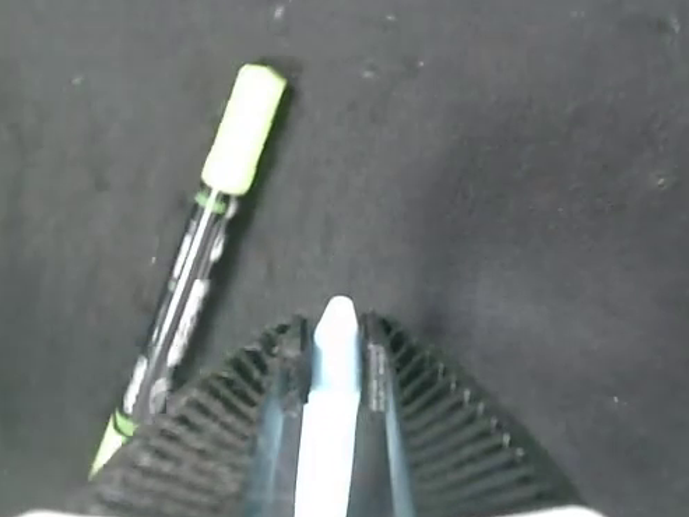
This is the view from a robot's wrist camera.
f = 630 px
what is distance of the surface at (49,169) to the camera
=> 5.8 inches
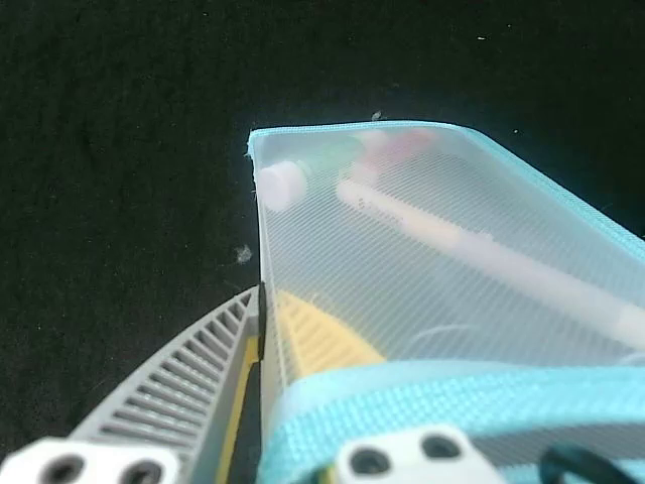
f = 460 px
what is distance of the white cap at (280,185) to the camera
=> 9.3 inches
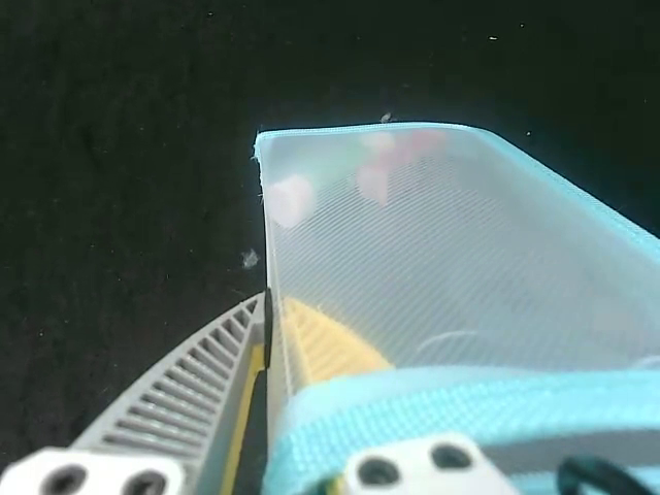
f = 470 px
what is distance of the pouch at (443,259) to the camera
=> 8.1 inches
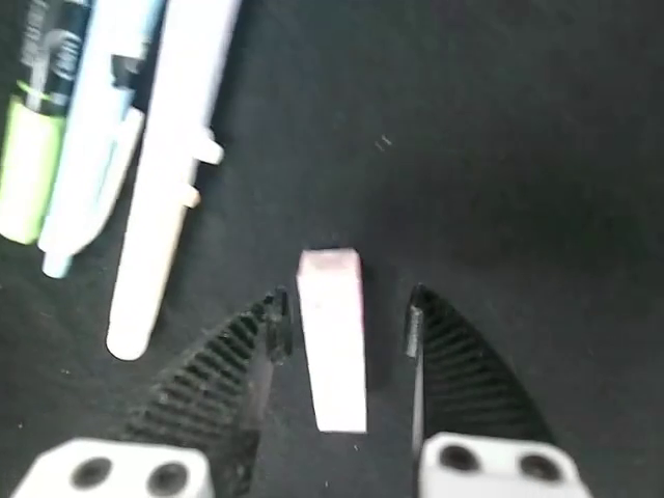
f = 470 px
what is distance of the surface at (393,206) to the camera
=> 5.0 inches
